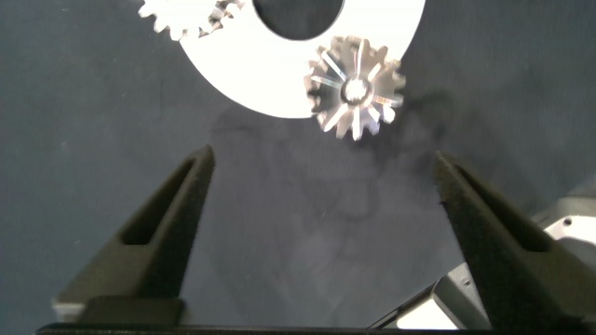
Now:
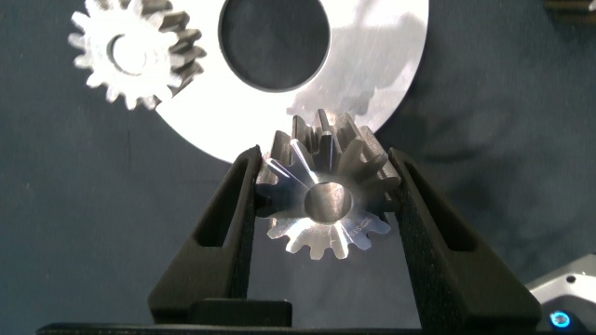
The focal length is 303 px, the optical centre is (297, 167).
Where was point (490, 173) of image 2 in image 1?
[490, 106]
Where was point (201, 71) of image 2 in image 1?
[232, 17]
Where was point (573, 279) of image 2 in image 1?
[570, 222]
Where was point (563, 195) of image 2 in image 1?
[556, 125]
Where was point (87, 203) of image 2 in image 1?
[119, 159]
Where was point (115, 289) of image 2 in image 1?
hidden
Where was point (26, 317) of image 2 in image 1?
[57, 288]
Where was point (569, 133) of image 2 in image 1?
[556, 63]
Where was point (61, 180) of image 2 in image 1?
[96, 136]
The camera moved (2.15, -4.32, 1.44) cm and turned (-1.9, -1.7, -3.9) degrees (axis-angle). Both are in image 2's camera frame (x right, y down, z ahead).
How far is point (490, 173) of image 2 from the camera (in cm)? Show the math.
Match in image 1: (490, 106)
Lens distortion: small
Corrected for the turn = (490, 106) rotated by (1.9, 1.7, 3.9) degrees = (508, 108)
Shift in y = 108 − 173 = -65 px
Pixels from centre = 108 − 167 = -59 px
Depth = (focal length × move down − pixels from centre × move ahead) ÷ shift = (303 × (-4.32) − (-59) × 1.44) ÷ (-65) = (-1308.96 − (-84.96)) ÷ (-65) = -1224 ÷ (-65) = 18.8 cm
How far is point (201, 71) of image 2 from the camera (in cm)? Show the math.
Match in image 1: (232, 17)
Lens distortion: small
Corrected for the turn = (232, 17) rotated by (1.9, 1.7, 3.9) degrees = (251, 1)
Shift in y = 1 − 71 = -70 px
Pixels from centre = 1 − 167 = -166 px
Depth = (focal length × move down − pixels from centre × move ahead) ÷ shift = (303 × (-4.32) − (-166) × 1.44) ÷ (-70) = (-1308.96 − (-239.04)) ÷ (-70) = -1069.92 ÷ (-70) = 15.3 cm
